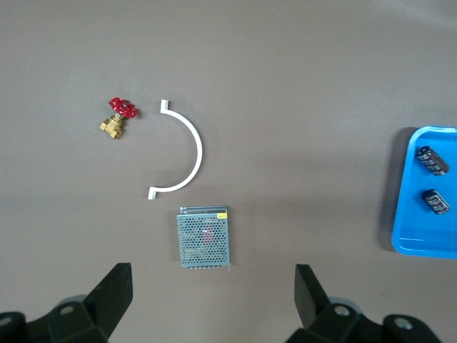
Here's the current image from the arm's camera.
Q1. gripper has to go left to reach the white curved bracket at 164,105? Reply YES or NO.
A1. YES

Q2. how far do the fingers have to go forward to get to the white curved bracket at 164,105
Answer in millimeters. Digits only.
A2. 379

